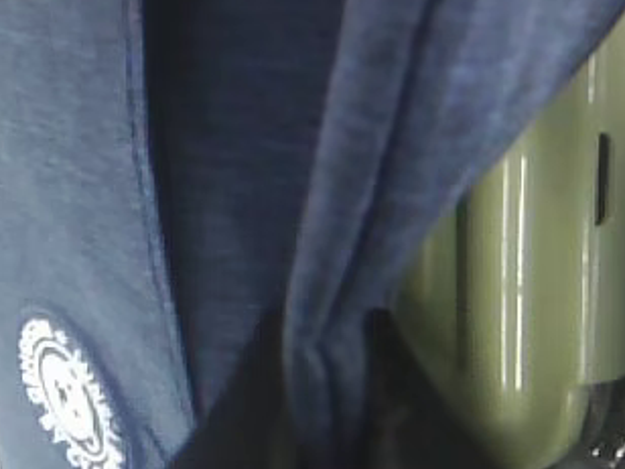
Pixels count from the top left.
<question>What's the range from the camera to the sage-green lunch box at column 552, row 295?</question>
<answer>244 millimetres</answer>
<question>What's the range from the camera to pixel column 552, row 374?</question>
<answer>251 millimetres</answer>
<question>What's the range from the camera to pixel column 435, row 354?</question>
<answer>261 millimetres</answer>
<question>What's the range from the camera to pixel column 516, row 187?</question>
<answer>236 millimetres</answer>
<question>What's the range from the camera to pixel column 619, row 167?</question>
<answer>237 millimetres</answer>
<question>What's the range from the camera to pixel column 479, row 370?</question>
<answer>255 millimetres</answer>
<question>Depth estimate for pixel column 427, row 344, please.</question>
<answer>262 millimetres</answer>
